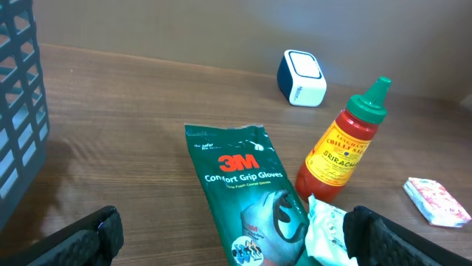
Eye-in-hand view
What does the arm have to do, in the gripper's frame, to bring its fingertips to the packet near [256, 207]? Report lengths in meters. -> right: 0.024 m, down: 0.130 m, forward: 0.145 m
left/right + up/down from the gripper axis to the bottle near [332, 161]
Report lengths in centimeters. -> right: 11.9 cm, down: 8.9 cm
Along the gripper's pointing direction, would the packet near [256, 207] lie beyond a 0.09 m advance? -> yep
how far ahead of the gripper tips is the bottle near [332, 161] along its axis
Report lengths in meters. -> about 0.181 m
